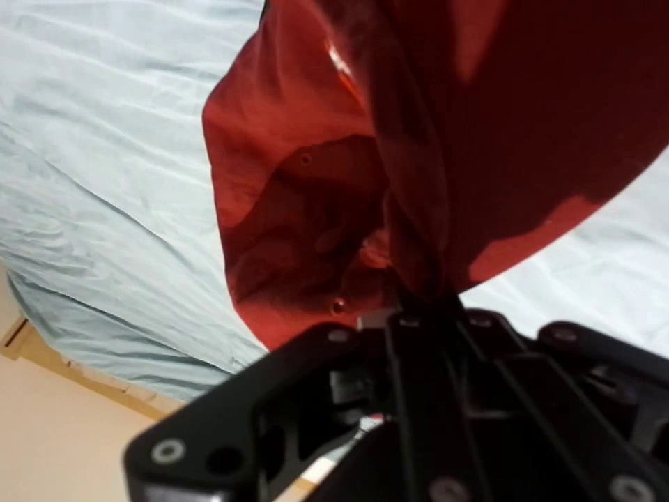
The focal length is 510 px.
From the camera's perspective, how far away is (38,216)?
1.065 meters

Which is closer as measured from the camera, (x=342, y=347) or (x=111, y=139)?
(x=342, y=347)

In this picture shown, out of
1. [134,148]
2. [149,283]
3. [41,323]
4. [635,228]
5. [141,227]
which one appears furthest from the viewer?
[41,323]

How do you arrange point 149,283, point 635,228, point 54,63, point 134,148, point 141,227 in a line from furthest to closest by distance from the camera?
point 149,283
point 141,227
point 134,148
point 54,63
point 635,228

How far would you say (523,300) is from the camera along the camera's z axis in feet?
2.081

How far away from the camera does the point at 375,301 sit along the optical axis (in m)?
0.171

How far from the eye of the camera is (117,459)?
1.751 m

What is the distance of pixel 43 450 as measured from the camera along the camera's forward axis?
1.738 m

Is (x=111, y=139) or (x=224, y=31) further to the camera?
(x=111, y=139)

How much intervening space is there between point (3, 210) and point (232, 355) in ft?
2.059

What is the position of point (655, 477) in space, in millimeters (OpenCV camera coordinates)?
(45, 32, 72)

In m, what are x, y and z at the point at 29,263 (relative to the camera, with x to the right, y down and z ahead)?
(-0.852, 0.034, 1.417)

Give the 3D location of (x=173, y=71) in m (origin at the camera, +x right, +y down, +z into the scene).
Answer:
(-0.170, -0.190, 0.539)

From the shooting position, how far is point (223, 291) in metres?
1.007

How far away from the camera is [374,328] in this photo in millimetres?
135

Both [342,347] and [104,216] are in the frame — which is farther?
[104,216]

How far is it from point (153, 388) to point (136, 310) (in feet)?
1.017

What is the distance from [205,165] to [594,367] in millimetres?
605

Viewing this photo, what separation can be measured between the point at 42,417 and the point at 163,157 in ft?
5.026

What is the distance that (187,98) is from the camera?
56.7 centimetres

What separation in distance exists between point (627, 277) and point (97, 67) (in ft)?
2.033

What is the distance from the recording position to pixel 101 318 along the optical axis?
152.4 centimetres

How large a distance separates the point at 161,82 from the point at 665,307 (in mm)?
591
